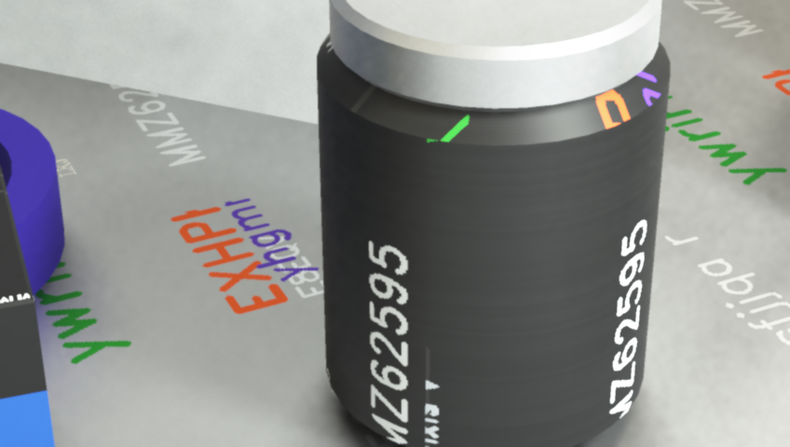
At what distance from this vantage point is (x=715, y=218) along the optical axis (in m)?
0.505

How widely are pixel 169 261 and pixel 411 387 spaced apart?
114 mm

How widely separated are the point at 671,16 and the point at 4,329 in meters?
0.341

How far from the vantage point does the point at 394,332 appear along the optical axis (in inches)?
15.46

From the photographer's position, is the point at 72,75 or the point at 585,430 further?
the point at 72,75

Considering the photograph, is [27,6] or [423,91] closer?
[423,91]

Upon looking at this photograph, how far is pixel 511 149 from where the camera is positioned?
360 mm

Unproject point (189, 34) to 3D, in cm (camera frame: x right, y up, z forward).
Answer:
(-6.6, 6.0, 55.6)

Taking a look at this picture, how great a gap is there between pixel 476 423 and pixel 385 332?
0.097 feet

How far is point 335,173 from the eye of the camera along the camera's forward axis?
0.387 metres

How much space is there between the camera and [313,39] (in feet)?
1.768

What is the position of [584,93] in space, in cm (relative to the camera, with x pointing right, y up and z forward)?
(3.9, 2.7, 36.1)

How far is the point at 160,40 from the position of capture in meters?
0.562

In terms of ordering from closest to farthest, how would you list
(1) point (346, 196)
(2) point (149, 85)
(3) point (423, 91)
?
(3) point (423, 91) < (1) point (346, 196) < (2) point (149, 85)

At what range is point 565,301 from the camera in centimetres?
38.4

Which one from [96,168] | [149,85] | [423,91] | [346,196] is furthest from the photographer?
[149,85]

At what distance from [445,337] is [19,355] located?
0.094 metres

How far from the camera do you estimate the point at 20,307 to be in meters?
0.344

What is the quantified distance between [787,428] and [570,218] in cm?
9.2

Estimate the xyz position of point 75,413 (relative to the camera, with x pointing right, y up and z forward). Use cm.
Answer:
(-7.9, -4.7, 42.9)

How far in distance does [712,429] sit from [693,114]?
16.2 cm

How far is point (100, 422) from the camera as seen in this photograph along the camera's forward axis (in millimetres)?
426
